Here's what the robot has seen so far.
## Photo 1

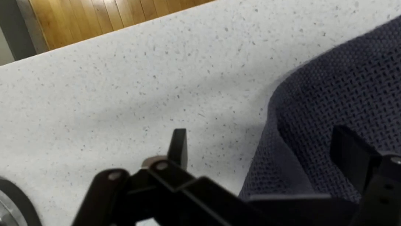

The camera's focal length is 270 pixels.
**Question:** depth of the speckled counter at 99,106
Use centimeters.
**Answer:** 27.8 centimeters

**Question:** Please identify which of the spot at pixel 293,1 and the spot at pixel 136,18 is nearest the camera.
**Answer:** the spot at pixel 293,1

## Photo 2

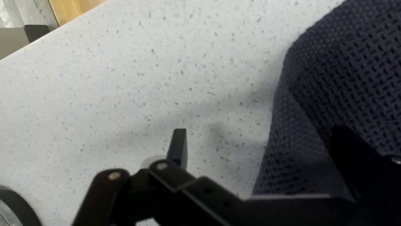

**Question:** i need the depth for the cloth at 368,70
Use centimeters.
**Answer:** 14.4 centimeters

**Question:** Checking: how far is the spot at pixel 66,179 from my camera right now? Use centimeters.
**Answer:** 29.3 centimeters

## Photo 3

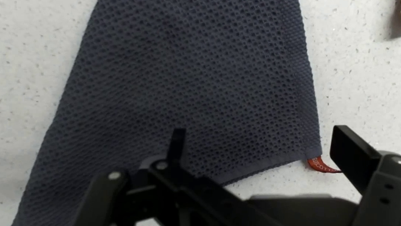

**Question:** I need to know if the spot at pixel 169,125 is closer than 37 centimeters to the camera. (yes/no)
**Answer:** yes

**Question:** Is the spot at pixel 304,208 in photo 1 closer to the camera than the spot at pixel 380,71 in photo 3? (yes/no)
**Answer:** yes

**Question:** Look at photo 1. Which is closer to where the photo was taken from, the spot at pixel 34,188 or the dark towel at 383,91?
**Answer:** the dark towel at 383,91

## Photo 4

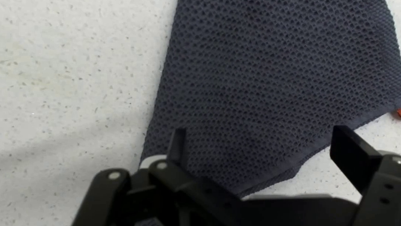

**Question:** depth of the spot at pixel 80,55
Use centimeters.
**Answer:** 21.8 centimeters

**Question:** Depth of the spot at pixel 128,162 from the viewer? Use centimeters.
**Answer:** 25.0 centimeters

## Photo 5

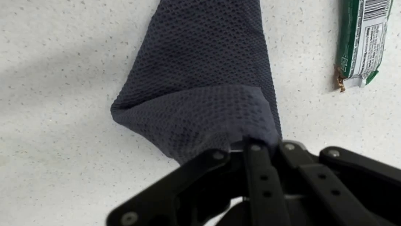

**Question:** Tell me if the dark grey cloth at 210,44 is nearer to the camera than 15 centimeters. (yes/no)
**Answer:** no

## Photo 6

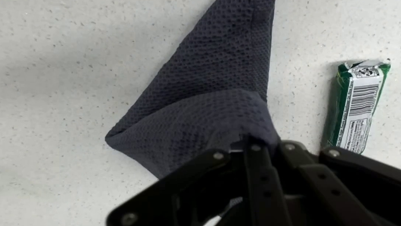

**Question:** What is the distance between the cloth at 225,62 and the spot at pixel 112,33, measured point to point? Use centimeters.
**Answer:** 10.9 centimeters

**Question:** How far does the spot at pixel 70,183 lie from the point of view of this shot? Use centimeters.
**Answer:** 35.3 centimeters

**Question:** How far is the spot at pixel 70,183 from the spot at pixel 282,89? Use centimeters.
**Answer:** 28.7 centimeters

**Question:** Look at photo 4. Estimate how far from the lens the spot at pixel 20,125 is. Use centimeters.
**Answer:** 23.2 centimeters

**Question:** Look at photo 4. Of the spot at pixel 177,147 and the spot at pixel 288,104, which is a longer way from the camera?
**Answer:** the spot at pixel 288,104

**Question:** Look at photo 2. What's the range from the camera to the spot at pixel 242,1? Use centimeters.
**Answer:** 16.5 centimeters

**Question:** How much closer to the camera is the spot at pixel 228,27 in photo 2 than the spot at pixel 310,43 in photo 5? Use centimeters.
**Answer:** 10.7 centimeters

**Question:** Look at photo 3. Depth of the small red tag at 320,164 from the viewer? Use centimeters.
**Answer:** 25.9 centimeters

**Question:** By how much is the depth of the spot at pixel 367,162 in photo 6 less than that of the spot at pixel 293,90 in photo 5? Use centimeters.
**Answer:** 19.8 centimeters

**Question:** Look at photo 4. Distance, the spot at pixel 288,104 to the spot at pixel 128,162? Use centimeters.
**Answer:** 15.4 centimeters

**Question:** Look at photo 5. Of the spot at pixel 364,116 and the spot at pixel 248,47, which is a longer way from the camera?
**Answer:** the spot at pixel 364,116

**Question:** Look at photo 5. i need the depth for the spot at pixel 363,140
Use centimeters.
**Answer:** 35.4 centimeters

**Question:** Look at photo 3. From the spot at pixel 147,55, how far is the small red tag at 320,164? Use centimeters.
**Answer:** 19.1 centimeters

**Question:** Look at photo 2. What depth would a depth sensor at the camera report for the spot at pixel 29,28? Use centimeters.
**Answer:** 136.6 centimeters

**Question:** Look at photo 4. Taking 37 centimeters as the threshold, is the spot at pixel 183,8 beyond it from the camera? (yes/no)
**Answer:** no

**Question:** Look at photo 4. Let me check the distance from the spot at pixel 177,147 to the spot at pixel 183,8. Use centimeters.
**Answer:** 11.4 centimeters

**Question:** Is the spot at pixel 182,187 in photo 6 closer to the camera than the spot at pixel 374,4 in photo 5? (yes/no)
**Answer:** yes

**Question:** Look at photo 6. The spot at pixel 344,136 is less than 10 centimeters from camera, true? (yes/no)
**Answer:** no

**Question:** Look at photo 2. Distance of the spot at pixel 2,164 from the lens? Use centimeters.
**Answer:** 33.7 centimeters

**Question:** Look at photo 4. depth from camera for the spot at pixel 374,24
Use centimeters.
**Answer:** 21.7 centimeters

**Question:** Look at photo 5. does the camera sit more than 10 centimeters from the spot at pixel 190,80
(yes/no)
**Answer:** yes

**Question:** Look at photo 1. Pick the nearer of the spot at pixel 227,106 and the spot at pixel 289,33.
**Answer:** the spot at pixel 289,33

